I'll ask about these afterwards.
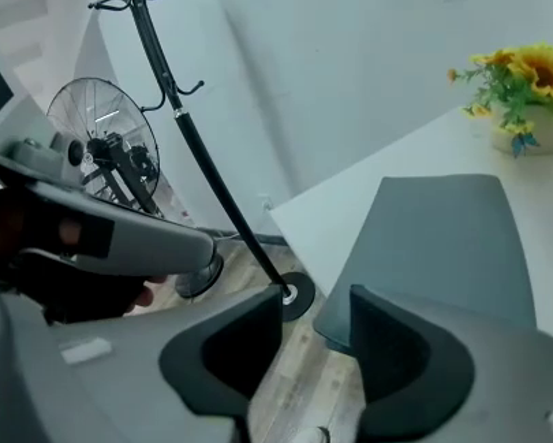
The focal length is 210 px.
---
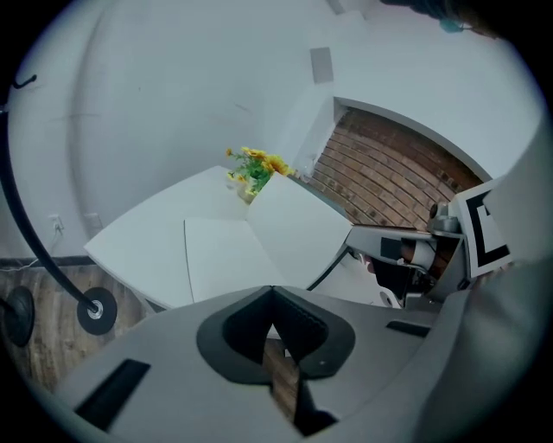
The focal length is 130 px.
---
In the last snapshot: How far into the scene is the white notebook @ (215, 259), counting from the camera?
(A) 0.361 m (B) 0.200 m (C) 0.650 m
(B) 0.200 m

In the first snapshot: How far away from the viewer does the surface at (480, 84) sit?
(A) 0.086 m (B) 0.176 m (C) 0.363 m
(B) 0.176 m

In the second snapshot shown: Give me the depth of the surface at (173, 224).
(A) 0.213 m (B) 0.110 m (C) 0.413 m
(A) 0.213 m

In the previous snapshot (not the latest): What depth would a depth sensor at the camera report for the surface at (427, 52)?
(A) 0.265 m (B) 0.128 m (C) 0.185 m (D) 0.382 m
(D) 0.382 m

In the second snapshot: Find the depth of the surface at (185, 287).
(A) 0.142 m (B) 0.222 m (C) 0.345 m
(A) 0.142 m

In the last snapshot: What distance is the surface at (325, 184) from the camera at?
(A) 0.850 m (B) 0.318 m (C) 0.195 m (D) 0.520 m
(A) 0.850 m

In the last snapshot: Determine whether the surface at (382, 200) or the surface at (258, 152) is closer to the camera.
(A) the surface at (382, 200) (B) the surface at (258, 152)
(B) the surface at (258, 152)

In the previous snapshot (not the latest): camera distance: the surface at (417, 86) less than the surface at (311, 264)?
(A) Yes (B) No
(B) No

